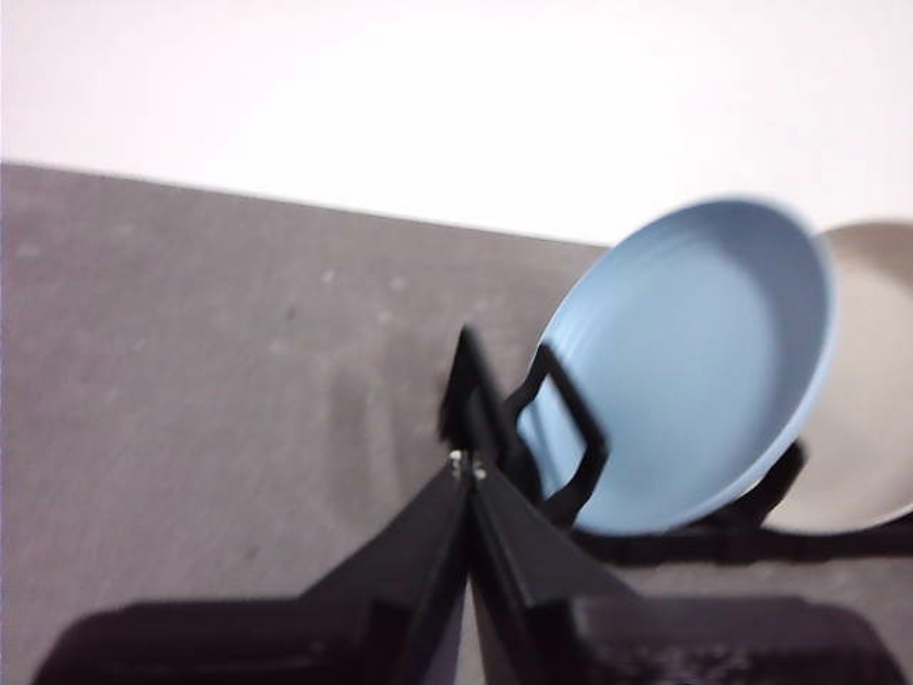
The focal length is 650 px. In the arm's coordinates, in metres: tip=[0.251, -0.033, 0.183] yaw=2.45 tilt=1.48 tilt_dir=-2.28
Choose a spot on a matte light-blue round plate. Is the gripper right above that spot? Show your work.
Matte light-blue round plate: at (685, 371)
Going straight down, the gripper lands: below the picture
Error right in the picture ~ 0.143 m
Error up in the picture ~ 0.225 m
Picture right, in the arm's axes = (cos(yaw), sin(yaw)) = (cos(2.45), sin(2.45)) = (-0.770, 0.638)
Picture up, in the arm's axes = (-sin(yaw), cos(yaw)) = (-0.638, -0.770)
Move = error right * picture right + error up * picture up = 0.143 * (-0.770, 0.638) + 0.225 * (-0.638, -0.770) = (-0.254, -0.082) m
Target = tip + move = (0.251, -0.033) + (-0.254, -0.082) = (-0.003, -0.115) m
Length of the move = sqrt((-0.254)**2 + (-0.082)**2) = 0.267 m
Lined up (within 0.02 m)? 0.267 >= 0.02, so no
